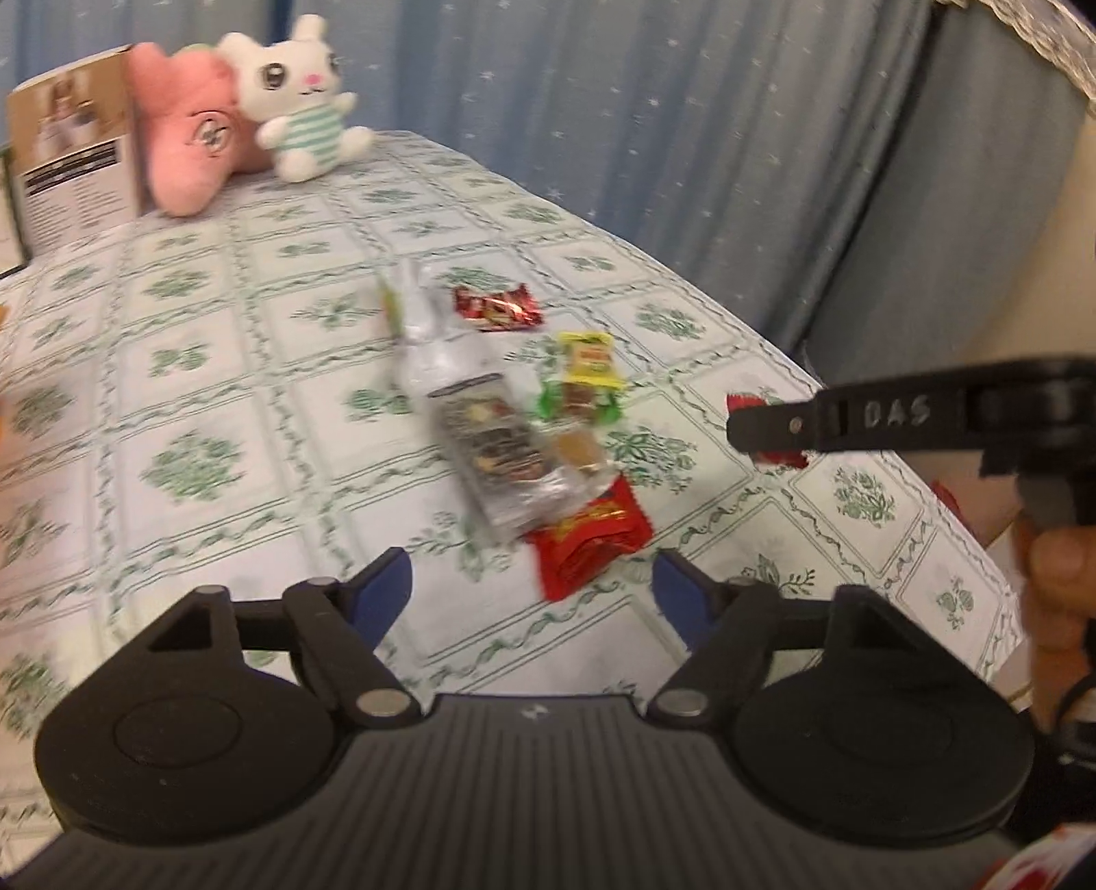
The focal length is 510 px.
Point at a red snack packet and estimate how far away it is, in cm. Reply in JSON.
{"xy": [593, 537], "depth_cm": 18.1}
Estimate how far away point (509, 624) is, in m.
0.175
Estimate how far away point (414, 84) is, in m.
0.617
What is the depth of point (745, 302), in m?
1.088
